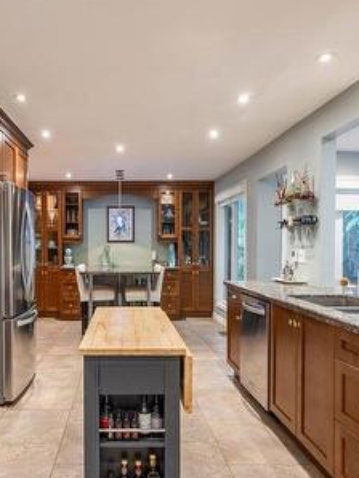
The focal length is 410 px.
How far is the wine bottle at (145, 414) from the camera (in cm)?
176.6
